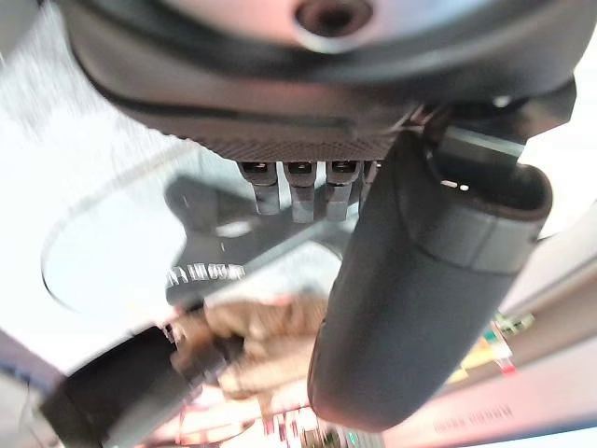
the spot at pixel (103, 181) observed depth: 8 inches
the spot at pixel (506, 216) vs the spot at pixel (415, 340) farther: The spot at pixel (415, 340)
the spot at pixel (429, 201) z-depth: 2 inches
the spot at pixel (367, 218) depth (from camera): 3 inches
the spot at pixel (429, 201)–the spot at pixel (405, 401) distance: 3 inches
distance camera to the spot at pixel (405, 401): 4 inches
